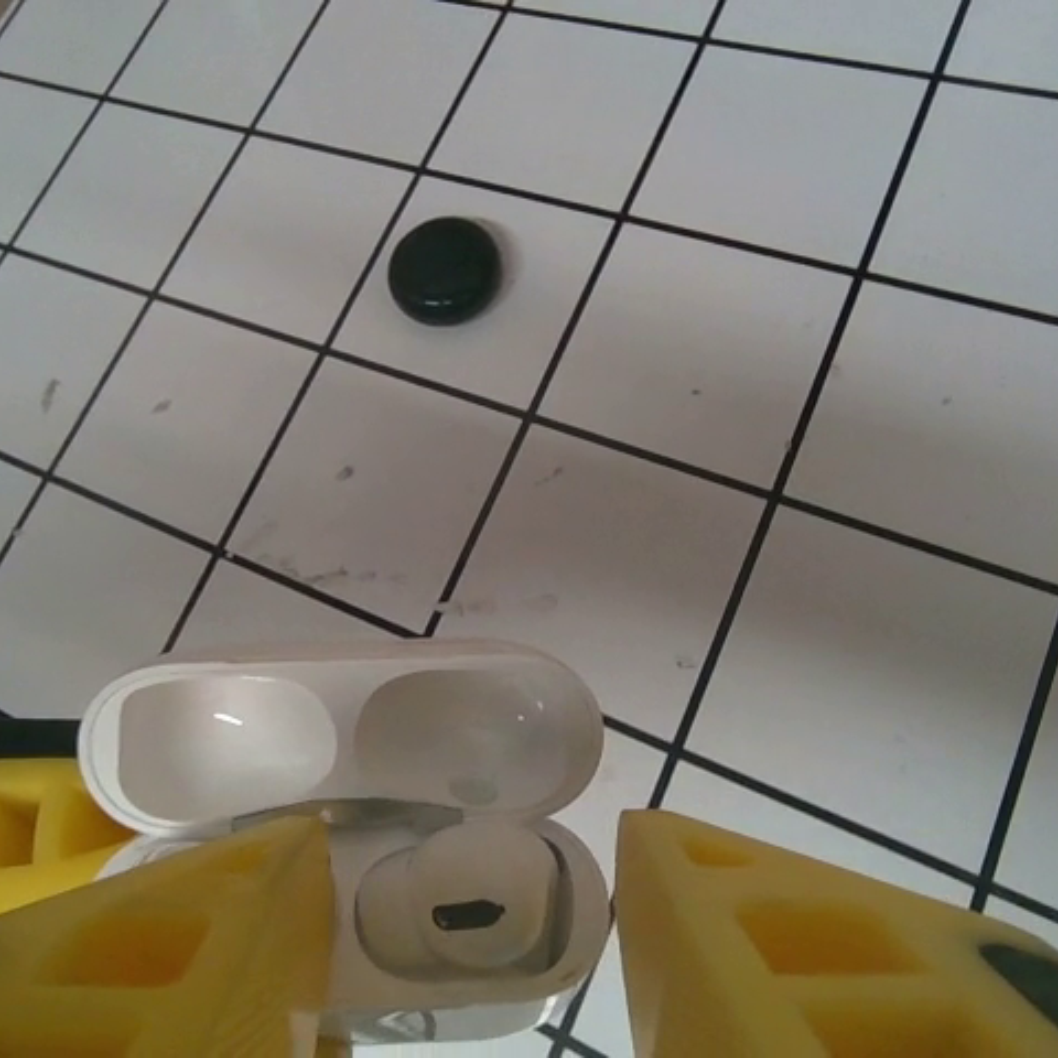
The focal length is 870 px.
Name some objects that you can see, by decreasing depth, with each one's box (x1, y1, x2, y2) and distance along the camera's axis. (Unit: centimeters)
1. dark green round magnet: [388, 216, 503, 326], 36.5 cm
2. white earbud: [355, 822, 560, 972], 9.6 cm

